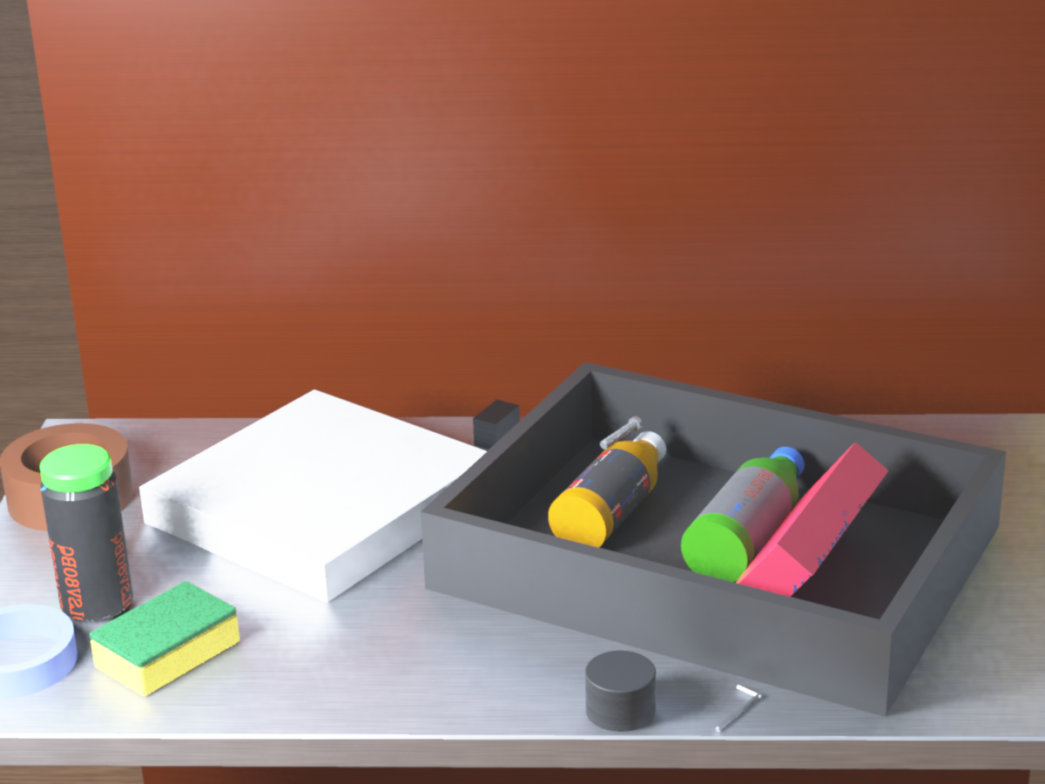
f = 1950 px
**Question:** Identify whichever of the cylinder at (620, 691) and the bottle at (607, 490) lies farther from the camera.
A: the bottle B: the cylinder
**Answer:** A

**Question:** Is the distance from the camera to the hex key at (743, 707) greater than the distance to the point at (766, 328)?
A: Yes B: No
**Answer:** B

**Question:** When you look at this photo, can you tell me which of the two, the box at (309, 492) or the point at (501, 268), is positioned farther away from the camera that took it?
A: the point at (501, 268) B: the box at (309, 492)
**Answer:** A

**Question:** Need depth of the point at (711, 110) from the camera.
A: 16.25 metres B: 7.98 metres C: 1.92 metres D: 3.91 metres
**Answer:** C

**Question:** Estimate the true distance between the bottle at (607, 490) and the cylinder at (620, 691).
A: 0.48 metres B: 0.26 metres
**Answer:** B

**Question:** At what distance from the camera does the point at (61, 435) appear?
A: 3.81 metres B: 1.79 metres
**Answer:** B

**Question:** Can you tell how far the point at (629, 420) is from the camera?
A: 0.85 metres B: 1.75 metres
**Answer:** B

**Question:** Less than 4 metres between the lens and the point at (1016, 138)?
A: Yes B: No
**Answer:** A

